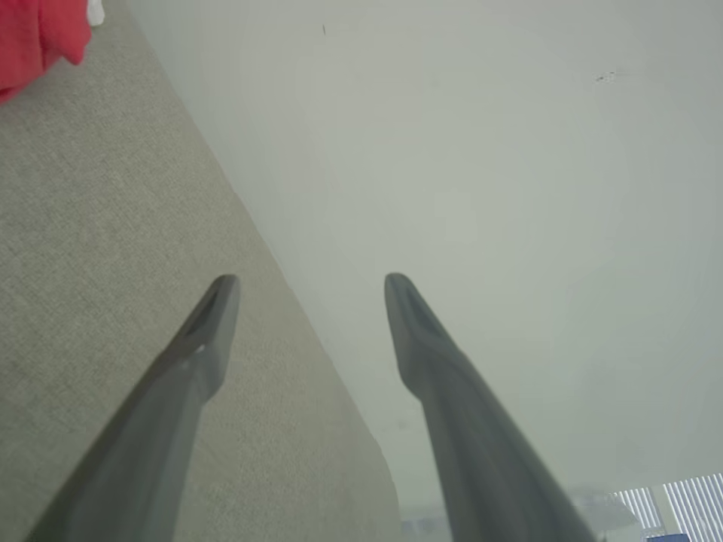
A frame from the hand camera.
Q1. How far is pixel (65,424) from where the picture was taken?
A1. 15.4 centimetres

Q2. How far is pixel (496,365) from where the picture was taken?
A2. 84.1 centimetres

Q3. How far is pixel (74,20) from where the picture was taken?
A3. 15.4 centimetres

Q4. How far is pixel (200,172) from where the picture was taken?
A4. 34.5 centimetres

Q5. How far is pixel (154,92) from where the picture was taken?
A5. 30.7 centimetres

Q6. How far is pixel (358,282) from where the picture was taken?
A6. 70.5 centimetres

